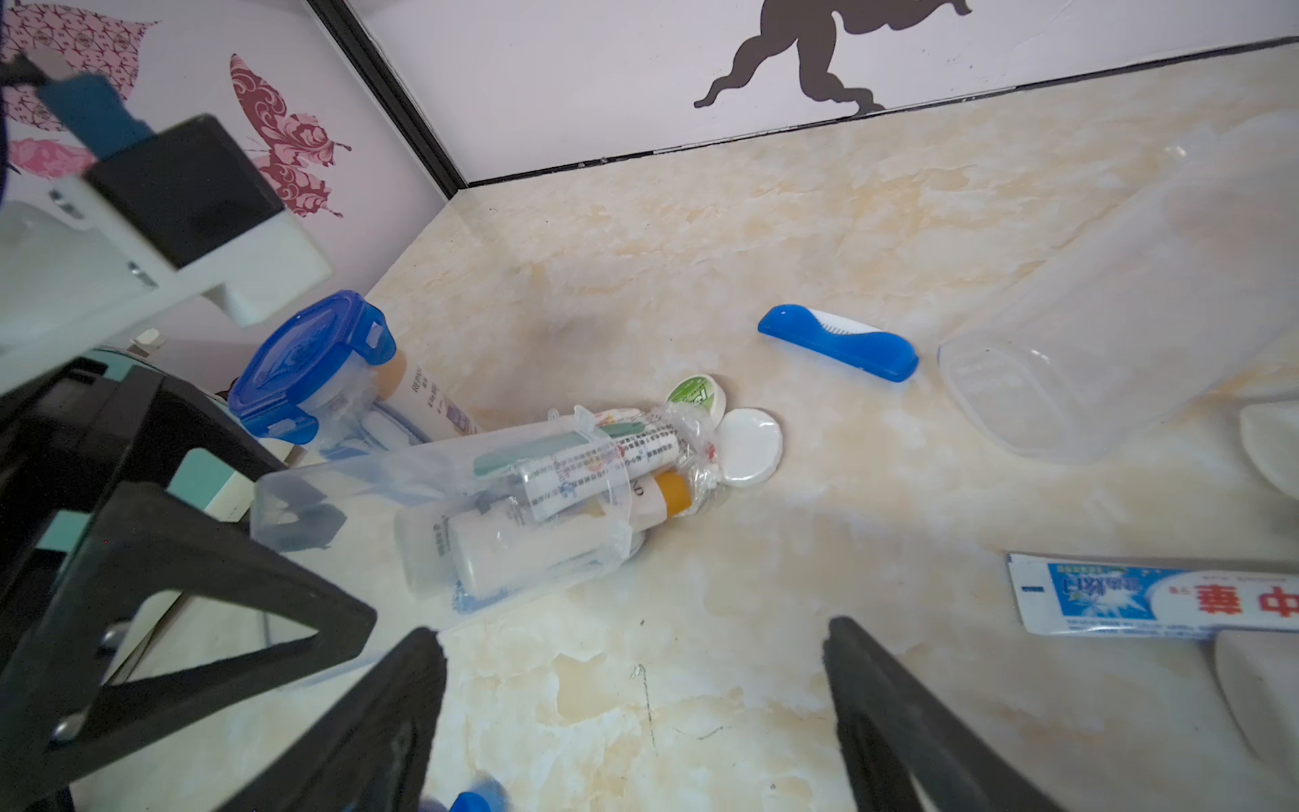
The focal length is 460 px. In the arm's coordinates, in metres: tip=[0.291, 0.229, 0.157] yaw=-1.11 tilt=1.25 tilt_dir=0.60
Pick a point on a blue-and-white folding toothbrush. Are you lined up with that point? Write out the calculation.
Blue-and-white folding toothbrush: at (836, 336)
Where the gripper would land if lowered straight down: (767, 755)
Gap right in the picture ≈ 0.084 m
Gap up in the picture ≈ 0.195 m
Picture right, in the arm's axes = (cos(yaw), sin(yaw)) = (cos(-1.11), sin(-1.11)) = (0.445, -0.896)
Picture up, in the arm's axes = (-sin(yaw), cos(yaw)) = (0.896, 0.445)
Move = gap right × picture right + gap up × picture up = 0.084 × (0.445, -0.896) + 0.195 × (0.896, 0.445) = (0.212, 0.012) m
Target = tip + move = (0.291, 0.229) + (0.212, 0.012) = (0.503, 0.241) m
Length of the move = √(0.212² + 0.012²) = 0.212 m
Lined up (within 0.02 m)? 0.212 ≥ 0.02, so no
